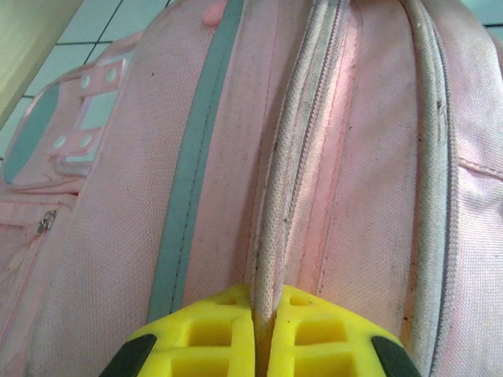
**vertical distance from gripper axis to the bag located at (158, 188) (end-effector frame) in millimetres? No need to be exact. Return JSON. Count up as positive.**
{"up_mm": 12}

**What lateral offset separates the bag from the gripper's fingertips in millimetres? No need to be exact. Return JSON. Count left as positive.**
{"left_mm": 42}

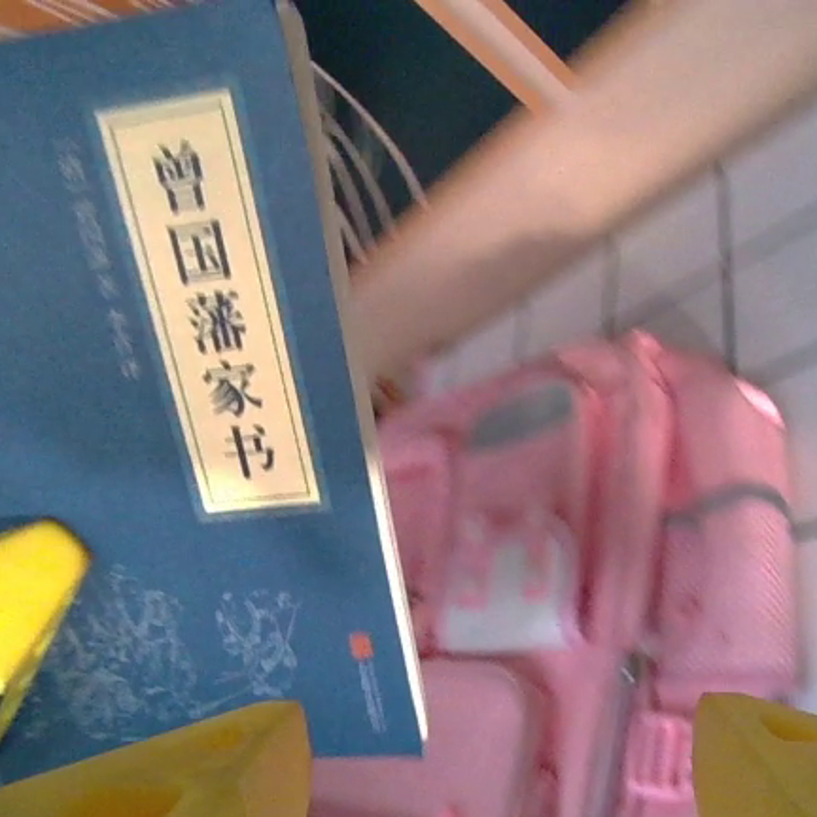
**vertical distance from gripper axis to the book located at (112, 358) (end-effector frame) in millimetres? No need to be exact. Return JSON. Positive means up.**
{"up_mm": 18}

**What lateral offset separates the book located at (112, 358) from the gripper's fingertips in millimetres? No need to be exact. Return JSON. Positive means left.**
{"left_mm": 85}

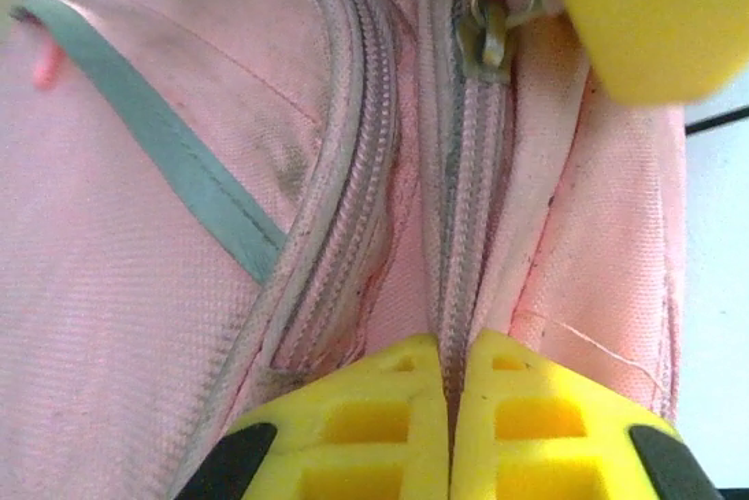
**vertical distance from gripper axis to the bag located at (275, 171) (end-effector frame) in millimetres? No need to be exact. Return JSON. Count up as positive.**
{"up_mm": 14}

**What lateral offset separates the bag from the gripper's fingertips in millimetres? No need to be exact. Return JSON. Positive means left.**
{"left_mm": 41}

